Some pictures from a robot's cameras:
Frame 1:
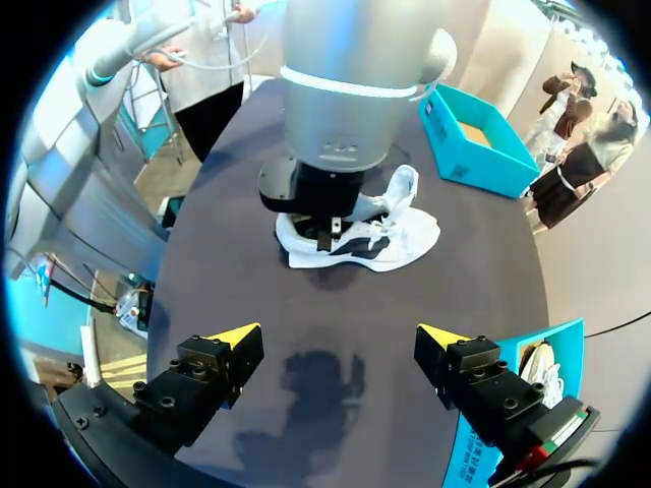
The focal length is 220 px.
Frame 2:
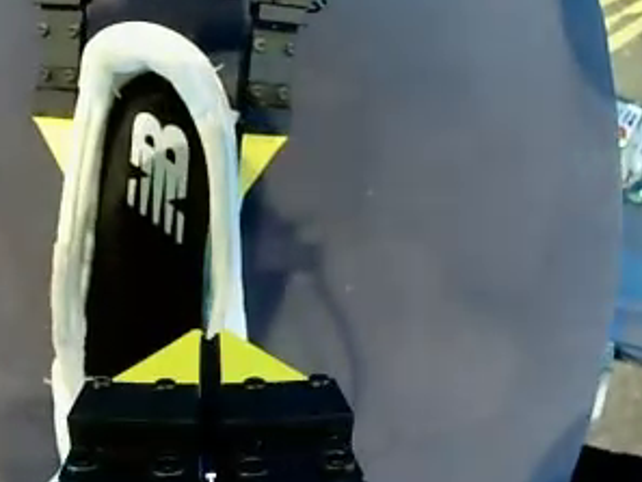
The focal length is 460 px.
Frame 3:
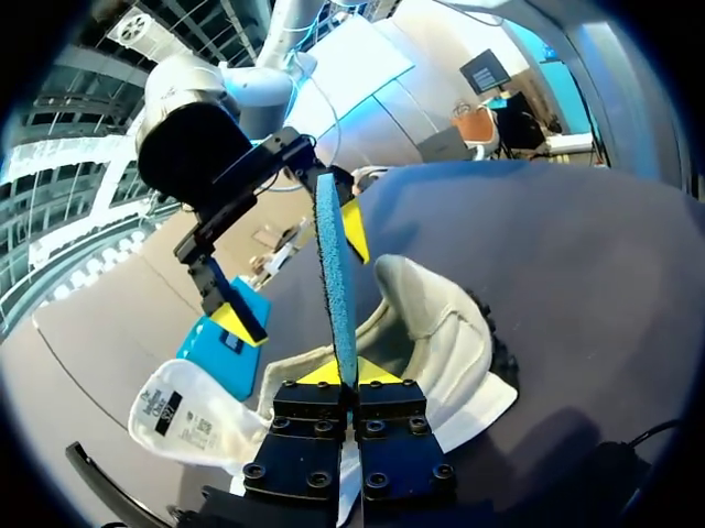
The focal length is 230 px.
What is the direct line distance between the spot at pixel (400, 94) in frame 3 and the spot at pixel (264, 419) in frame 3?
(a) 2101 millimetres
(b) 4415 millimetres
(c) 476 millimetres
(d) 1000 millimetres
(a) 2101 millimetres
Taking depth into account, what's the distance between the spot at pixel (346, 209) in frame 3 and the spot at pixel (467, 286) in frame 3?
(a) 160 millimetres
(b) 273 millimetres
(a) 160 millimetres
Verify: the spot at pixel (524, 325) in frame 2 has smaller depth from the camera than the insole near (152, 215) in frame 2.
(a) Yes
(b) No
(b) No
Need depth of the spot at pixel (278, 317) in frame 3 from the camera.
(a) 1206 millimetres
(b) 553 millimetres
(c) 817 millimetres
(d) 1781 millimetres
(b) 553 millimetres
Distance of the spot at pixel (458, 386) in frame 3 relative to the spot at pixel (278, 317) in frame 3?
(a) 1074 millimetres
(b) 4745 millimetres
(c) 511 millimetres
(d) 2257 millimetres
(c) 511 millimetres
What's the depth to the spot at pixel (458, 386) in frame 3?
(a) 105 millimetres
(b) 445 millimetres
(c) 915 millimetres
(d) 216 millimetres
(a) 105 millimetres
